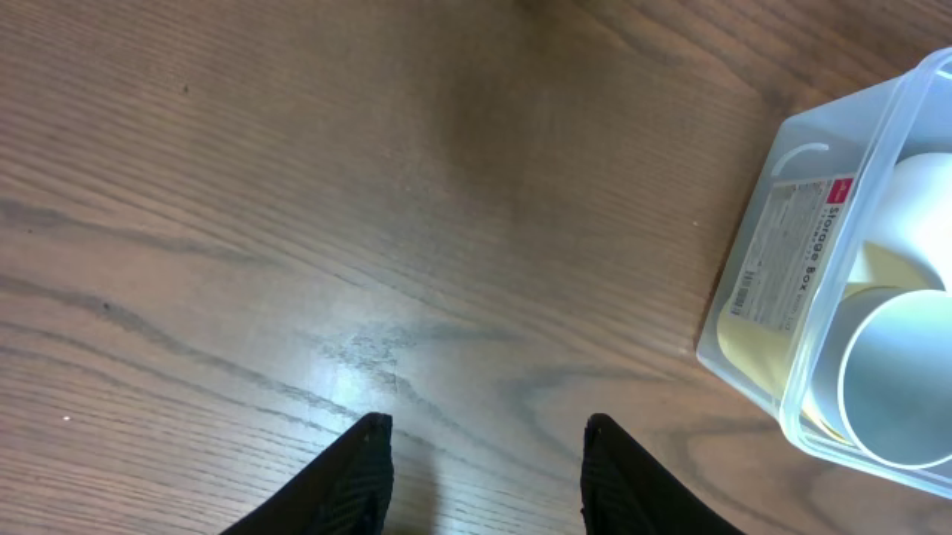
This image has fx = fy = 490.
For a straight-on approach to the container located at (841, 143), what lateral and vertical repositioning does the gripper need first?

16.5 cm to the right; 2.9 cm up.

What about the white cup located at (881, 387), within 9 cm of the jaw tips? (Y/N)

N.

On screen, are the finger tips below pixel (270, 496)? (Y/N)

N.

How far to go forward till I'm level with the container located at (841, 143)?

15.1 cm.

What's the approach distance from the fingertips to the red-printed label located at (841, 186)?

12.8 cm.

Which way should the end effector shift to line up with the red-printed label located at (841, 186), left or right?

Right.

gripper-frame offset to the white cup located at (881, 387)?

17.7 cm to the right; 6.5 cm down; 9.6 cm forward.

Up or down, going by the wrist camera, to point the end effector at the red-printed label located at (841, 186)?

Up.

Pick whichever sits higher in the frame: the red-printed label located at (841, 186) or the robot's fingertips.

The red-printed label located at (841, 186).

